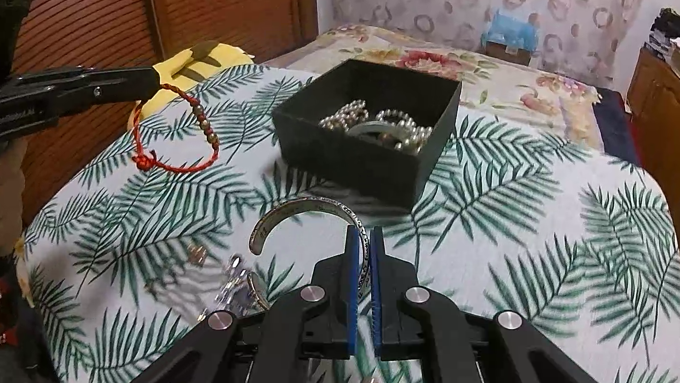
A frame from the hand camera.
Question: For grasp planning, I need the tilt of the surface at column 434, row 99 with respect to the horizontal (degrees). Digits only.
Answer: 79

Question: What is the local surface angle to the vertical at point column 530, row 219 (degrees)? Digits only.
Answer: 90

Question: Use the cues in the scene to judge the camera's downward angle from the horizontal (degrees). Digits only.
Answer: 46

